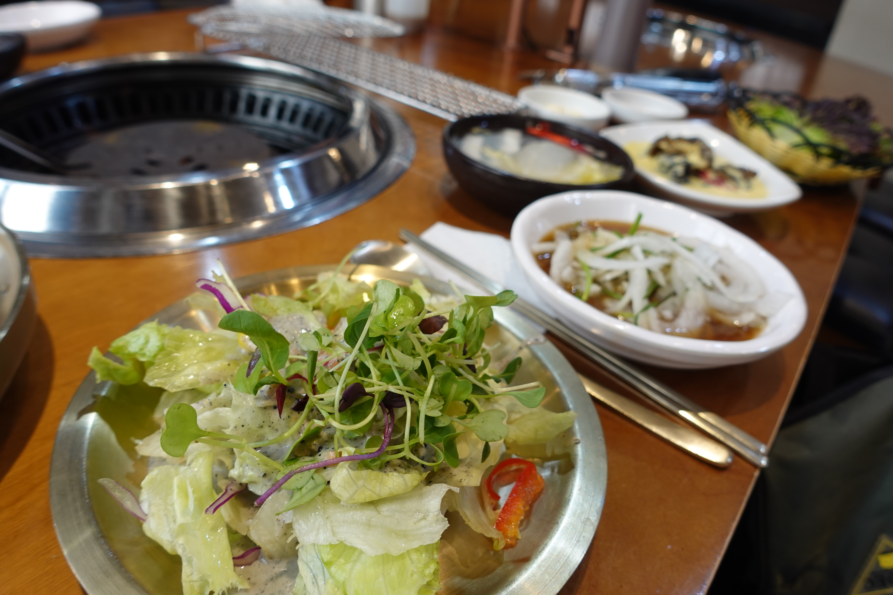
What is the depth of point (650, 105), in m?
0.578
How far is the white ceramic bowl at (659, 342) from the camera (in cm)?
35.3
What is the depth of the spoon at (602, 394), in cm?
32.1
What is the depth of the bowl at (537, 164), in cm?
44.5
